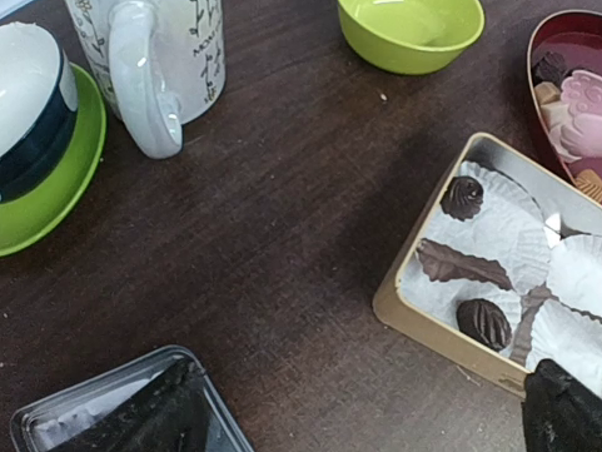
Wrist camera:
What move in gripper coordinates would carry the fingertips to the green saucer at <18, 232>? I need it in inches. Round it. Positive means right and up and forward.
(-8, -1, 4)
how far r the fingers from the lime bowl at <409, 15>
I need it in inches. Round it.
12
